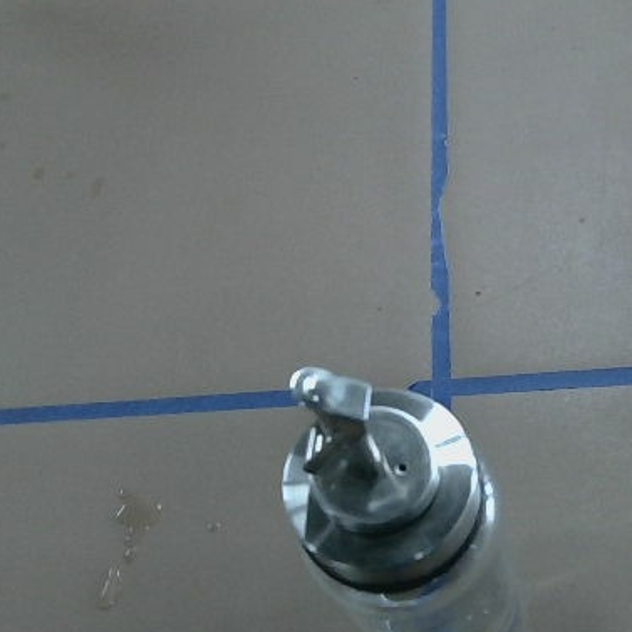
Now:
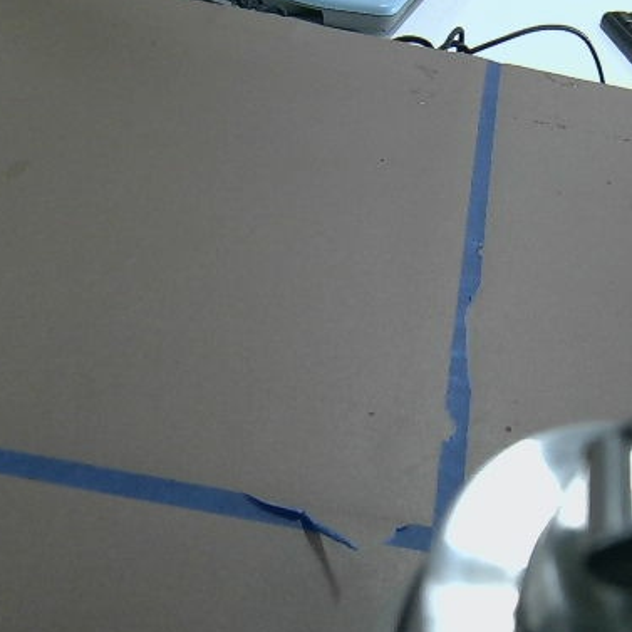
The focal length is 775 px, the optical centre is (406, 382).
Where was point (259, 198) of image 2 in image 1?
[268, 153]
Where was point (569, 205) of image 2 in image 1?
[517, 68]
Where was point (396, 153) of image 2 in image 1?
[366, 67]
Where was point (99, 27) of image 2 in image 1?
[110, 28]
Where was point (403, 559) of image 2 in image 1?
hidden
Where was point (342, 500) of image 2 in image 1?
[370, 376]
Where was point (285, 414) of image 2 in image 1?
[322, 326]
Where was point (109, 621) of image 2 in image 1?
[247, 485]
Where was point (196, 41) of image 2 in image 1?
[186, 10]
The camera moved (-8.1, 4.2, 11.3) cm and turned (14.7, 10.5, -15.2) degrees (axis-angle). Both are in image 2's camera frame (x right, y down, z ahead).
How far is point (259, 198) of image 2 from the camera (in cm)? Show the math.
Same point in image 1: (268, 153)
Lens distortion: small
Corrected for the turn = (268, 153) rotated by (-14.7, -10.5, 15.2) degrees = (166, 305)
Disparity in y = 305 - 198 = 107 px
Pixels from centre = 305 - 382 = -77 px
Depth = (focal length * move down - pixels from centre * move ahead) / disparity = (775 * 4.2 - (-77) * 11.3) / 107 = (3255 - (-870.1)) / 107 = 4125.1 / 107 = 38.6 cm
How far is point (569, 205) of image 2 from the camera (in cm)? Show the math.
Same point in image 1: (517, 68)
Lens distortion: small
Corrected for the turn = (517, 68) rotated by (-14.7, -10.5, 15.2) degrees = (420, 302)
Disparity in x = 420 - 569 = -149 px
Pixels from centre = 420 - 406 = 14 px
Depth = (focal length * move right - pixels from centre * move ahead) / disparity = (775 * (-8.1) - 14 * 11.3) / (-149) = (-6277.5 - 158.2) / (-149) = -6435.7 / (-149) = 43.2 cm
